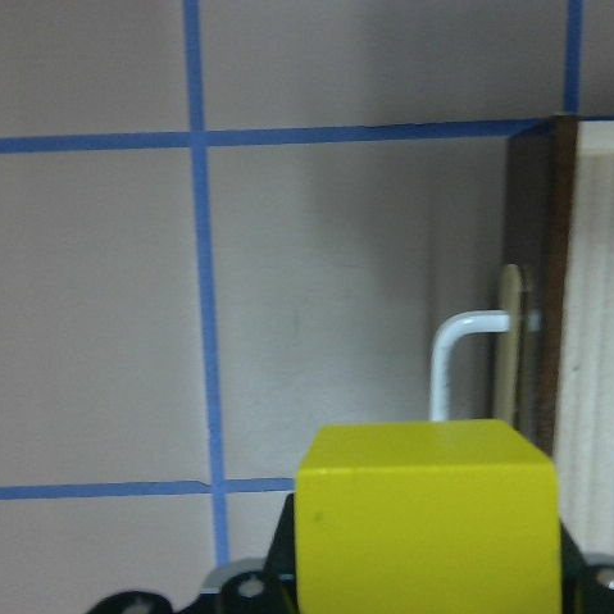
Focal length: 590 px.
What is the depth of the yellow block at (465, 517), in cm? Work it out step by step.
Real size ≈ 5.1 cm
Opposite edges: (295, 517), (558, 517)
Apparent size = 558 − 295 = 263 px
Depth = focal length × real size / apparent size = 590 × 5.1 / 263 = 11.4 cm
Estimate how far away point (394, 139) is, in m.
0.39
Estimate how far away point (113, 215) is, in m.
0.39
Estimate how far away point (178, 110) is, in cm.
38.2
